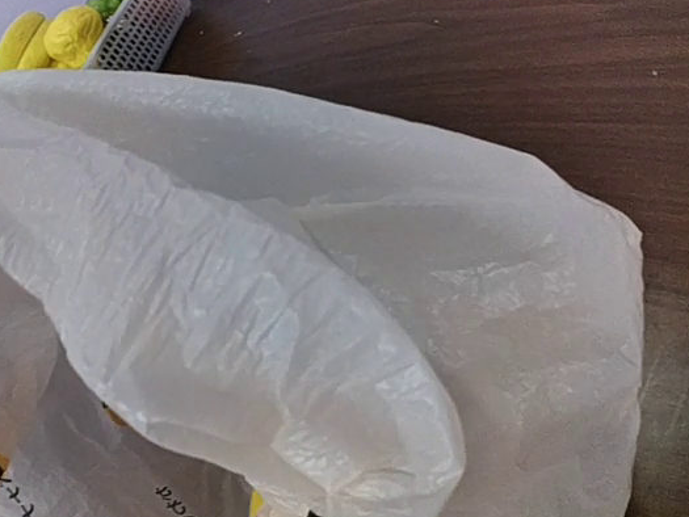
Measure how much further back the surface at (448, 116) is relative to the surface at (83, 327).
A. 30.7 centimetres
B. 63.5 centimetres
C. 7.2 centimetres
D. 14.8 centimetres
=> D. 14.8 centimetres
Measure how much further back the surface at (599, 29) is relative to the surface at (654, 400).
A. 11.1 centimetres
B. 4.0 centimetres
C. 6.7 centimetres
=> C. 6.7 centimetres
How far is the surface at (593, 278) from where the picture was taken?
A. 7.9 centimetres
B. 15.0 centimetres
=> B. 15.0 centimetres
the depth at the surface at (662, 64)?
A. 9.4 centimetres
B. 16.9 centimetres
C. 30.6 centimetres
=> B. 16.9 centimetres
